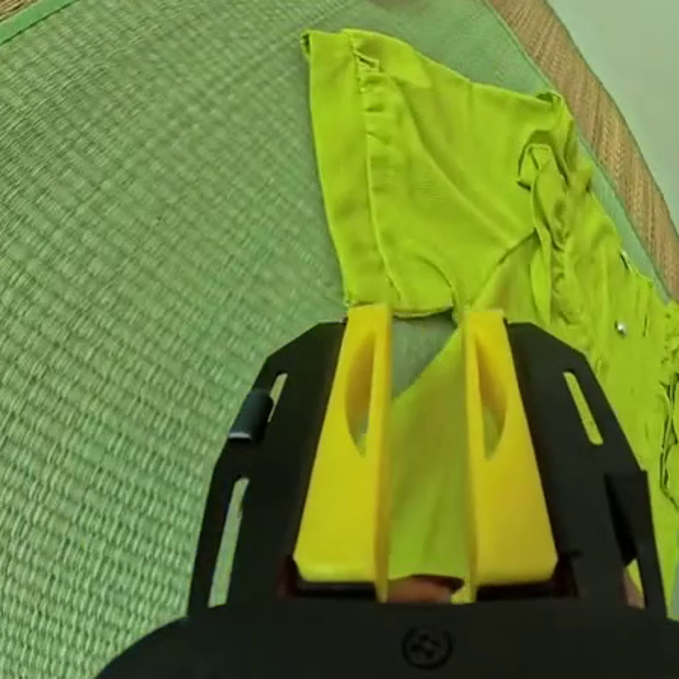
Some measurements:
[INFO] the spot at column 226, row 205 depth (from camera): 20.2 cm.
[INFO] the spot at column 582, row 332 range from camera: 36.9 cm.
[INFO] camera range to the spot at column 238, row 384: 19.1 cm.
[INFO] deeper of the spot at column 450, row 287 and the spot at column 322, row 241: The spot at column 450, row 287.
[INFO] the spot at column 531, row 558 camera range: 5.9 cm.
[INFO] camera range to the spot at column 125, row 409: 16.2 cm.
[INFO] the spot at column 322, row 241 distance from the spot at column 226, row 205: 5.6 cm.
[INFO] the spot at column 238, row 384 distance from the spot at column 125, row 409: 5.1 cm.
